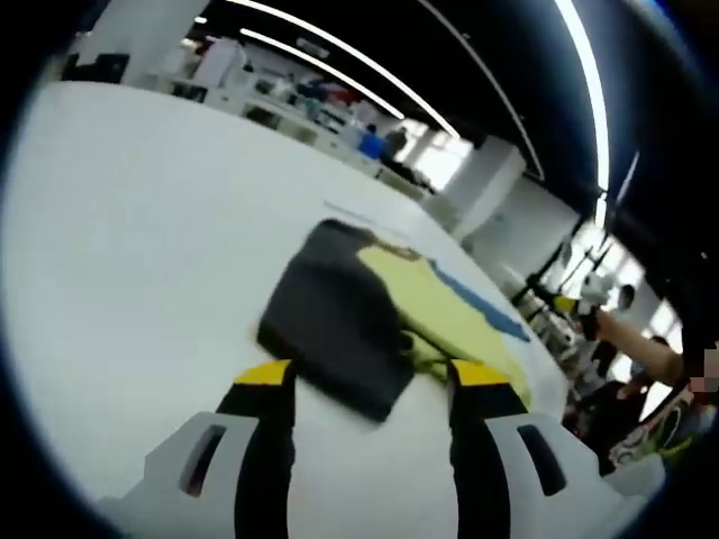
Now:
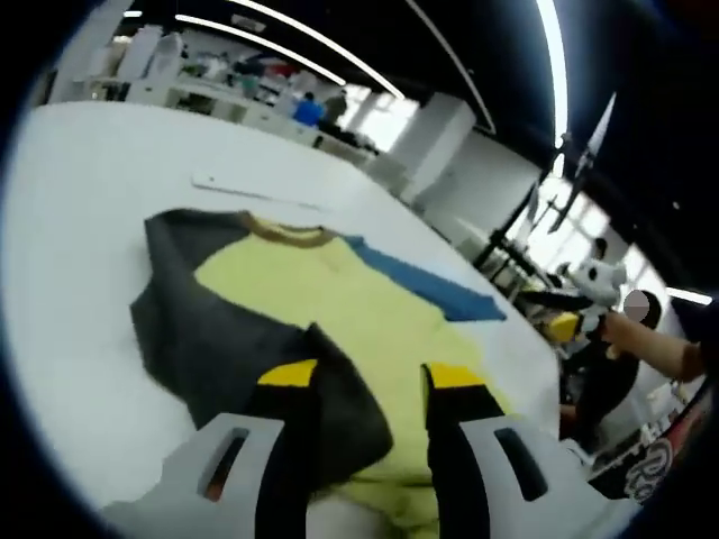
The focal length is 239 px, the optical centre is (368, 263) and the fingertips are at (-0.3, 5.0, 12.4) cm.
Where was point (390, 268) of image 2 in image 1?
[455, 287]
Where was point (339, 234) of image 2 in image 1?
[422, 255]
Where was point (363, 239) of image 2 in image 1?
[436, 263]
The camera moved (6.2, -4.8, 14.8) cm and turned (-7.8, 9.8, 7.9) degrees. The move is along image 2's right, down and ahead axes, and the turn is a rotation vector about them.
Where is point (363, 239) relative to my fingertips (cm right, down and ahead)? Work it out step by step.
In image 1: (436, 263)
Lens distortion: too large to triangulate
Estimated depth: about 37.1 cm
Right of the camera = (x - centre x) * depth / focal length = (363 - 368) * 37.1 / 239 = -0.8 cm
Down from the camera = (y - centre y) * depth / focal length = (239 - 263) * 37.1 / 239 = -3.7 cm
Offset = (right, down, depth) - fingertips = (-0.8, -3.7, 37.1) - (-0.3, 5.0, 12.4) = (-0.5, -8.7, 24.7) cm
Between the fingers? no
